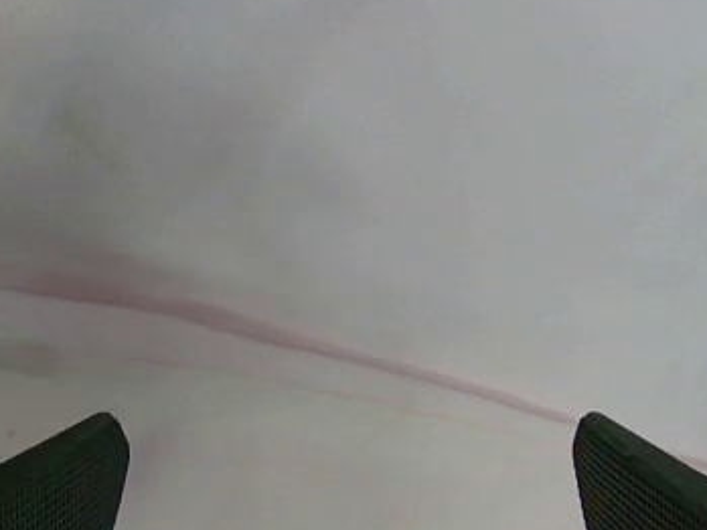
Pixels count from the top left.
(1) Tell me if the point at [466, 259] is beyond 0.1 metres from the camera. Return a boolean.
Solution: true
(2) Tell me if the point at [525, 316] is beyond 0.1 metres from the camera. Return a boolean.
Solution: true
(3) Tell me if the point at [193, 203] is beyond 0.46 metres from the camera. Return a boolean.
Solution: false
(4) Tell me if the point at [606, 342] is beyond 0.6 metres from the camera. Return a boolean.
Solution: false
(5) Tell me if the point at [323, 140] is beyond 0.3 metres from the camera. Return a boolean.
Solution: false
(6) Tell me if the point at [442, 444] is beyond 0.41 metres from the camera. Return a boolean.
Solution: false
